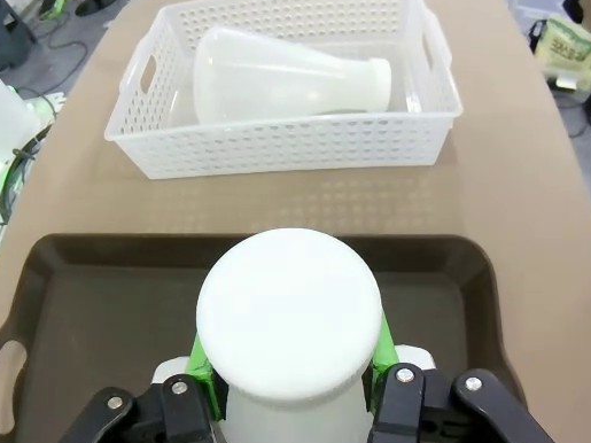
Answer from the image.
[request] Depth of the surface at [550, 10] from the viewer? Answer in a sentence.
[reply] The surface at [550, 10] is at a depth of 1775 mm.
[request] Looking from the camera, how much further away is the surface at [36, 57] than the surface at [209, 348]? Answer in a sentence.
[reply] The depth of the surface at [36, 57] minus the depth of the surface at [209, 348] comes out to 2084 mm.
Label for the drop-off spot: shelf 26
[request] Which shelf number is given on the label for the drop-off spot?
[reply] Shelf 26
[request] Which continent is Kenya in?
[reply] Kenya is in Africa.
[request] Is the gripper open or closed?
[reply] The gripper is partly open, with its fingers apart around an object.
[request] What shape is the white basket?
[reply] Rectangular with rounded corners
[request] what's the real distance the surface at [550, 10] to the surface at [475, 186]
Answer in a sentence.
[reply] The straight-line distance between the surface at [550, 10] and the surface at [475, 186] is 2210 mm.
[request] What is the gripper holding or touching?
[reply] It is holding a white object with a smooth round top.
